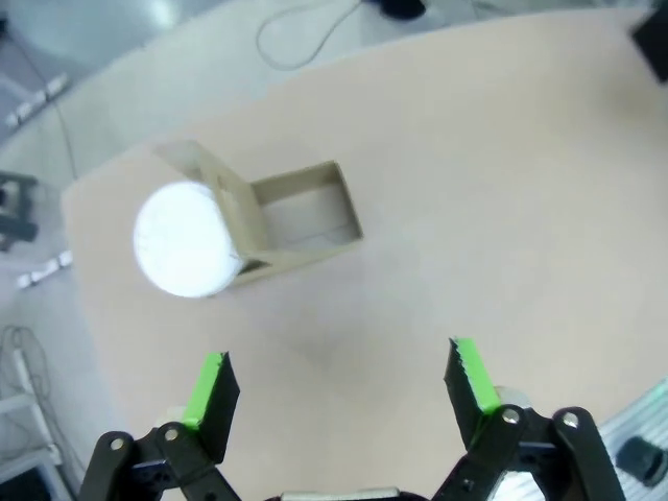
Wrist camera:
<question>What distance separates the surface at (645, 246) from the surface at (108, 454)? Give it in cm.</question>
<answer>Approx. 63.8 centimetres</answer>
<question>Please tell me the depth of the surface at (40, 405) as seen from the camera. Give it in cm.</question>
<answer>Approx. 135.1 centimetres</answer>
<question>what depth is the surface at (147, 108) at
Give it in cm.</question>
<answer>Approx. 141.4 centimetres</answer>
